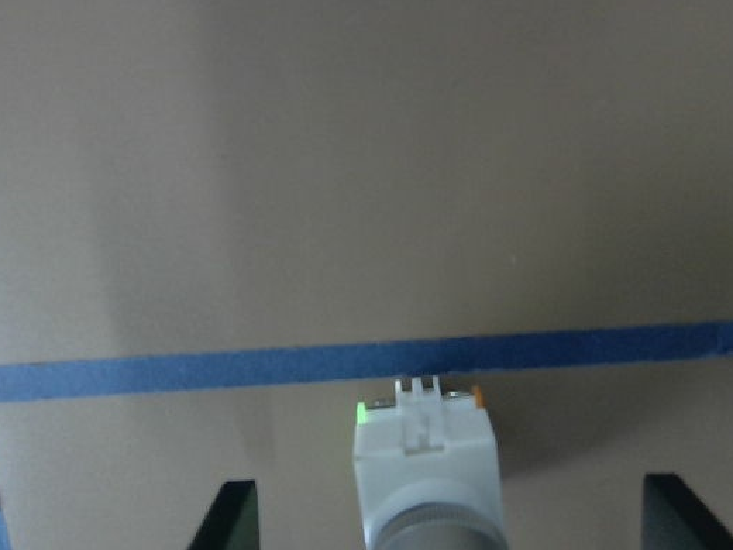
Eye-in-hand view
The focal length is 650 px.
Depth reading at the button at pixel (426, 463)? Round it. 13 cm from the camera.
Pixel (99, 360) — depth? Round it. I'd estimate 17 cm.
the depth at pixel (375, 154)? Round it. Looks like 15 cm.
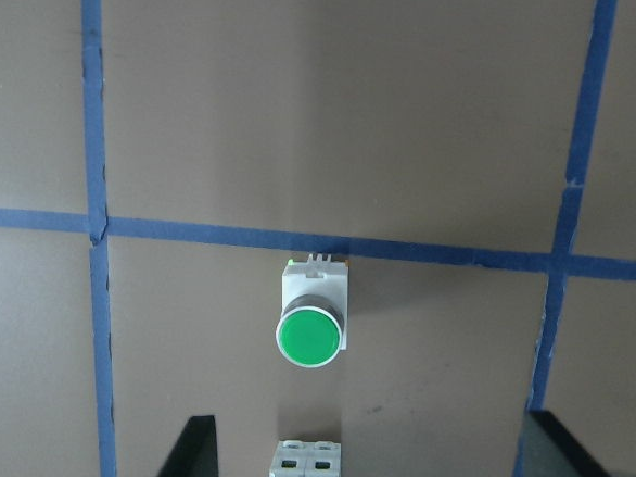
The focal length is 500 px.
Depth reading at pixel (56, 283)? Round it. 27 cm from the camera.
The button at pixel (307, 336) — depth? Round it. I'd estimate 20 cm.
the depth at pixel (346, 165)? Round it. Looks like 25 cm.
